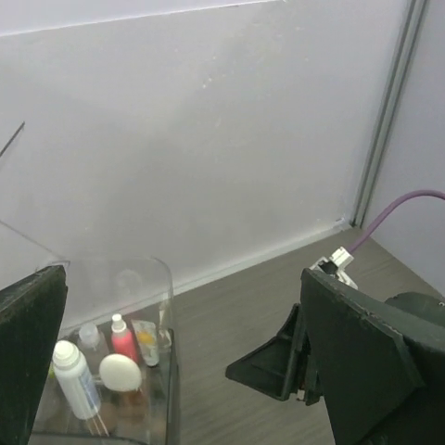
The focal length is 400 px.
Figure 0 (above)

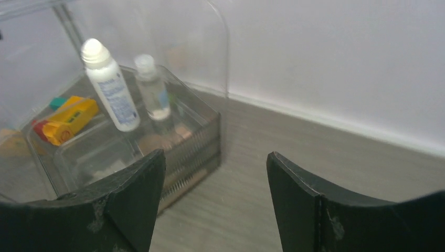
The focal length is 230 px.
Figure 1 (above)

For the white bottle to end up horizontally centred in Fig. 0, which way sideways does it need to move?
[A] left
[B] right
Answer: [B]
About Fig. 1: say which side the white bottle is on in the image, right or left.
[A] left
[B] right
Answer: [A]
